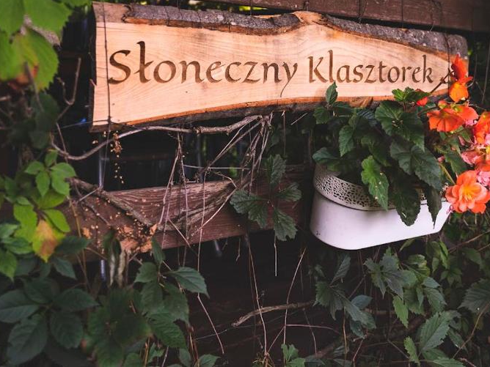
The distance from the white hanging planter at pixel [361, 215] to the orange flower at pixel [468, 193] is 25 cm.
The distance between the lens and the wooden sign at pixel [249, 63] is 198 cm.
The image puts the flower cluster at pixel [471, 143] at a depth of 219 cm.
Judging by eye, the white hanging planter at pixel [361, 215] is 212 cm from the camera.
